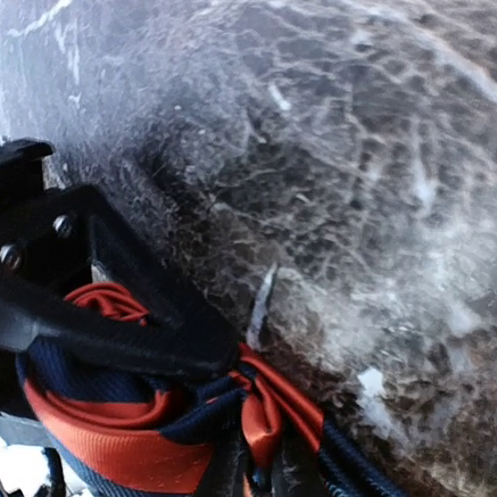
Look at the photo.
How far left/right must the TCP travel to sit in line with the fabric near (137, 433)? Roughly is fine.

From here, 1 inch to the left.

